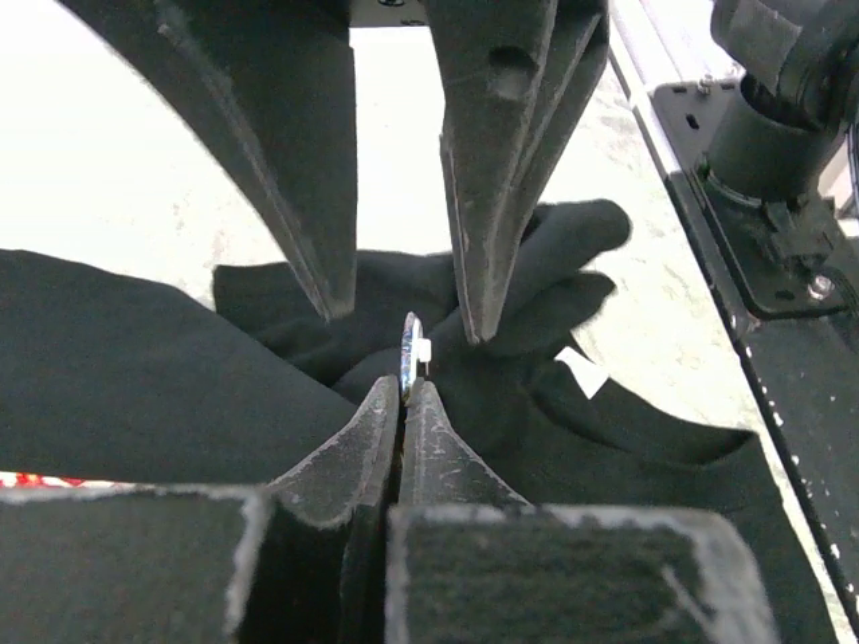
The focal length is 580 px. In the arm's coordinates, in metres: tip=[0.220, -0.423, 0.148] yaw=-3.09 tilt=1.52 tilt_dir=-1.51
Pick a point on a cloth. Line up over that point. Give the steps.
Cloth: pixel (579, 450)
Going straight down, the gripper lands at: (437, 538)
Error right in the picture ~ 0.065 m
Error up in the picture ~ 0.037 m
Picture right, in the arm's axes = (cos(yaw), sin(yaw)) = (cos(-3.09), sin(-3.09)) = (-0.999, -0.052)
Picture up, in the arm's axes = (-sin(yaw), cos(yaw)) = (0.052, -0.999)
Move = error right * picture right + error up * picture up = 0.065 * (-0.999, -0.052) + 0.037 * (0.052, -0.999) = (-0.063, -0.040) m
New position = tip + move = (0.220, -0.423) + (-0.063, -0.040) = (0.157, -0.463) m
Distance to move = sqrt((-0.063)**2 + (-0.040)**2) = 0.075 m
Lined up before moving (within 0.02 m)? 0.075 >= 0.02, so no
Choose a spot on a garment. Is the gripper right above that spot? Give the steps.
Garment: pixel (53, 368)
Going straight down, the gripper lands at: (437, 538)
Error right in the picture ~ -0.198 m
Error up in the picture ~ 0.079 m
Picture right, in the arm's axes = (cos(yaw), sin(yaw)) = (cos(-3.09), sin(-3.09)) = (-0.999, -0.052)
Picture up, in the arm's axes = (-sin(yaw), cos(yaw)) = (0.052, -0.999)
Move = error right * picture right + error up * picture up = -0.198 * (-0.999, -0.052) + 0.079 * (0.052, -0.999) = (0.202, -0.069) m
New position = tip + move = (0.220, -0.423) + (0.202, -0.069) = (0.422, -0.492) m
Distance to move = sqrt(0.202**2 + (-0.069)**2) = 0.213 m
Lined up (within 0.02 m)? 0.213 >= 0.02, so no
